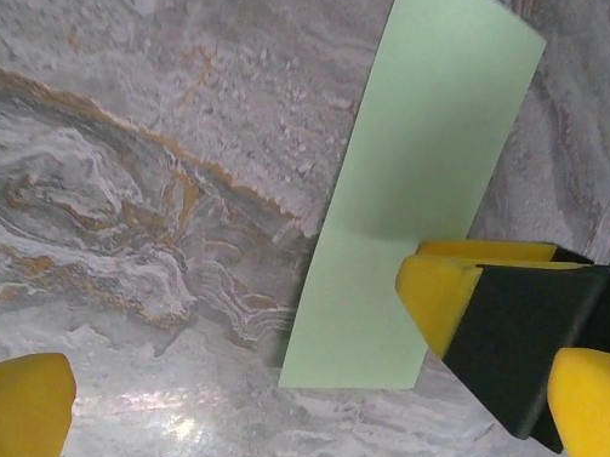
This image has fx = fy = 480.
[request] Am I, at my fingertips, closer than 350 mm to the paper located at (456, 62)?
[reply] Yes
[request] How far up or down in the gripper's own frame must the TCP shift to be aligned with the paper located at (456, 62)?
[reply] 32 mm up
